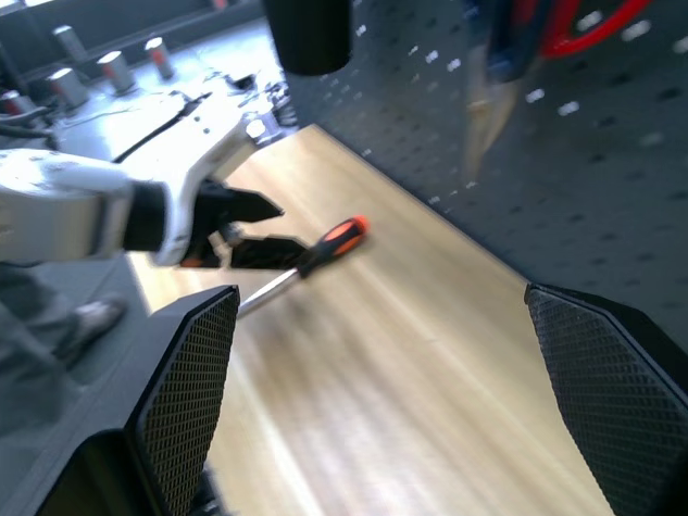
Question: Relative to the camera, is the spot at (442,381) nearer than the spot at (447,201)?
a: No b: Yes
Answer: b

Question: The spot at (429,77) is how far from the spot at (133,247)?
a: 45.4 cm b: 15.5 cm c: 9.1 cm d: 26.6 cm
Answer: d

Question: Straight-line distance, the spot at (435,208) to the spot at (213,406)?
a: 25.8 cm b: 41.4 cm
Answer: b

